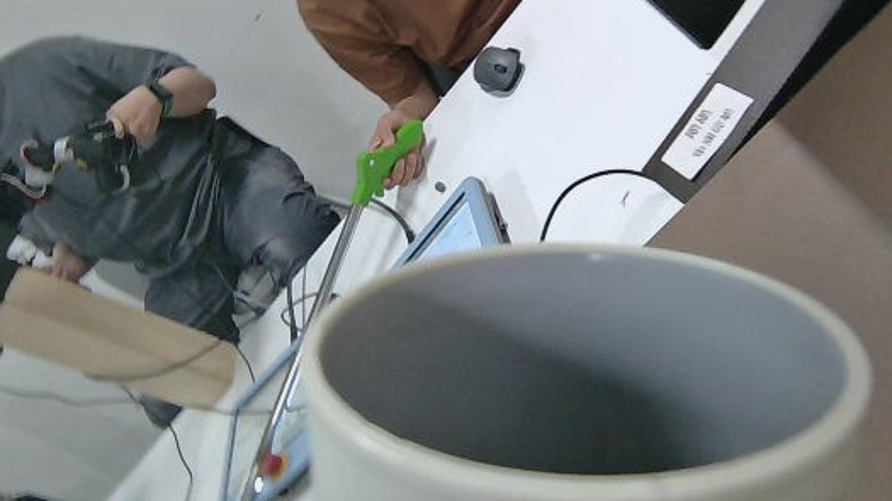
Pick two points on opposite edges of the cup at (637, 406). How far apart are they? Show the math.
Real size ~ 7.4 cm
Edges: (310, 406), (865, 406)
Apparent size = 865 - 310 = 555 px
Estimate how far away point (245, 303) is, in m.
1.432
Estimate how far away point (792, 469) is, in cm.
9.1
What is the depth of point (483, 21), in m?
1.384
